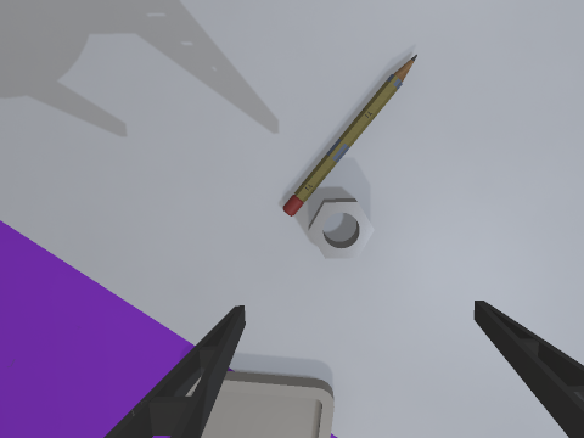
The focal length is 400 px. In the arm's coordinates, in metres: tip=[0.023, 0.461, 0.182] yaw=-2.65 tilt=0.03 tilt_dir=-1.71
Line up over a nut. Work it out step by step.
Nut: pixel (343, 246)
Spot straight below the gripper: (336, 227)
Error right in the image ≈ 0.003 m
Error up in the image ≈ -0.009 m
Image right, in the arm's axes = (cos(yaw), sin(yaw)) = (cos(-2.65), sin(-2.65)) = (-0.882, -0.472)
Image up, in the arm's axes = (-sin(yaw), cos(yaw)) = (0.472, -0.882)
Move = error right * image right + error up * image up = 0.003 * (-0.882, -0.472) + (-0.009) * (0.472, -0.882) = (-0.007, 0.007) m
Target = tip + move = (0.023, 0.461) + (-0.007, 0.007) = (0.016, 0.468) m
Length of the move = sqrt((-0.007)^2 + 0.007^2) = 0.010 m
Lined up to begin with (within 0.02 m)? 0.010 < 0.02, so yes
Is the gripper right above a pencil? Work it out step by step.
Pencil: pixel (347, 139)
Spot straight below the gripper: (336, 227)
Error right in the image ≈ 0.006 m
Error up in the image ≈ 0.051 m
Image right, in the arm's axes = (cos(yaw), sin(yaw)) = (cos(-2.65), sin(-2.65)) = (-0.882, -0.472)
Image up, in the arm's axes = (-sin(yaw), cos(yaw)) = (0.472, -0.882)
Move = error right * image right + error up * image up = 0.006 * (-0.882, -0.472) + 0.051 * (0.472, -0.882) = (0.019, -0.048) m
Target = tip + move = (0.023, 0.461) + (0.019, -0.048) = (0.042, 0.413) m
Length of the move = sqrt(0.019^2 + (-0.048)^2) = 0.052 m
Lined up (within 0.02 m)? 0.052 >= 0.02, so no
